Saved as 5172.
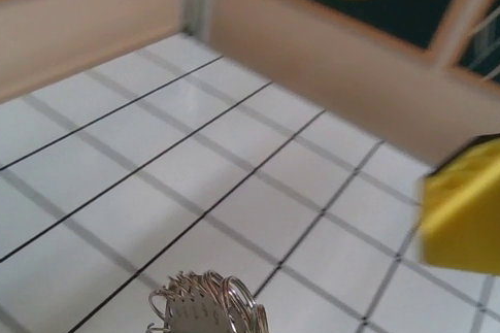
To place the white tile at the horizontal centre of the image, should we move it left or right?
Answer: Left
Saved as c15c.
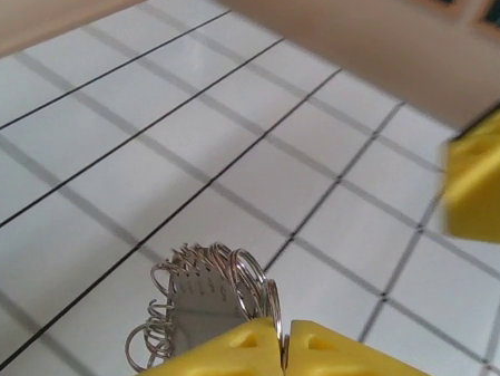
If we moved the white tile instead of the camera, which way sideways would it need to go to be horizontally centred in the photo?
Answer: Left
